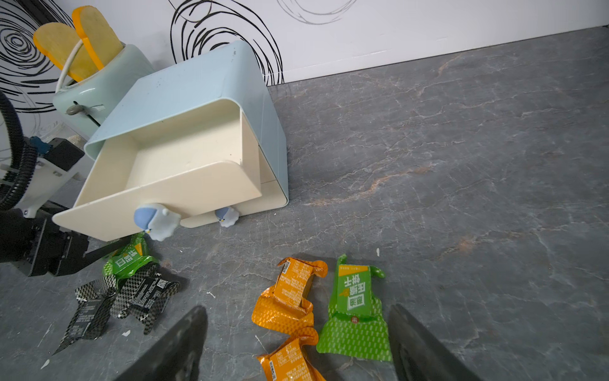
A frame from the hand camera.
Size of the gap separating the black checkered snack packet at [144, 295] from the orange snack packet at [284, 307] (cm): 11.5 cm
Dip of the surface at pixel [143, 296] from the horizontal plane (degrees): 2 deg
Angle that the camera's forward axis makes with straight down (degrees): 40 deg
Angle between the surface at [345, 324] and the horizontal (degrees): 10 deg
